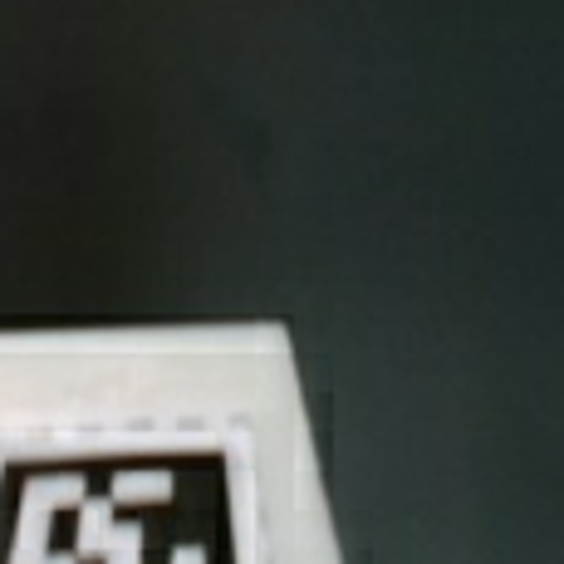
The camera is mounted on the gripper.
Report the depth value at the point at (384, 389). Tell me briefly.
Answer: The camera depth at the point at (384, 389) is 0.152 metres.
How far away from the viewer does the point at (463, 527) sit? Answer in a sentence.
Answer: The distance from the camera to the point at (463, 527) comes out to 0.161 metres.
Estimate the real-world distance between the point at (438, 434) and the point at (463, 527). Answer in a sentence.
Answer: Measured point to point, the point at (438, 434) and the point at (463, 527) are 0.013 metres apart.
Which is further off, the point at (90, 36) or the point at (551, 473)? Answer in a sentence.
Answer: Comparing the point at (551, 473) and the point at (90, 36), the more distant object is the point at (551, 473).
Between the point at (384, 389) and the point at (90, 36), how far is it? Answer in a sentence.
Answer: The point at (384, 389) lies at a distance from the point at (90, 36) of about 0.067 metres.
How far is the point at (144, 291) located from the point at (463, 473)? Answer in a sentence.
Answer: The 3D distance between the point at (144, 291) and the point at (463, 473) comes to 0.066 metres.
